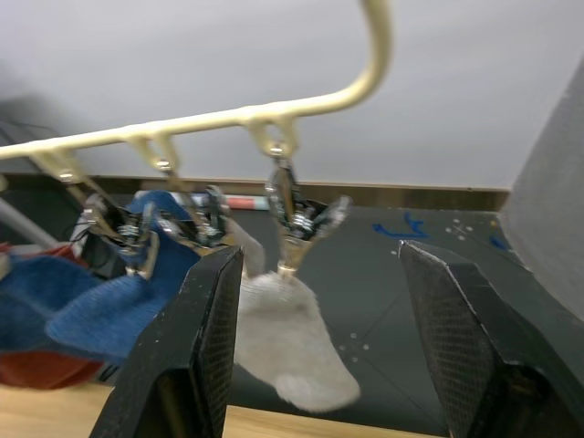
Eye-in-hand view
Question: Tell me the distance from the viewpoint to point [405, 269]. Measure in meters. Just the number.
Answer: 0.106

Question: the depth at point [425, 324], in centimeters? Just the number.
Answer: 9.1

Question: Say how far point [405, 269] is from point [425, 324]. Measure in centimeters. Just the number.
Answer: 1.9

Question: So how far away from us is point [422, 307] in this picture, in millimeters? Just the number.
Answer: 93

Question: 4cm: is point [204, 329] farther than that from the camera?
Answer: yes

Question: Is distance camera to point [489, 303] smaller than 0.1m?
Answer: yes

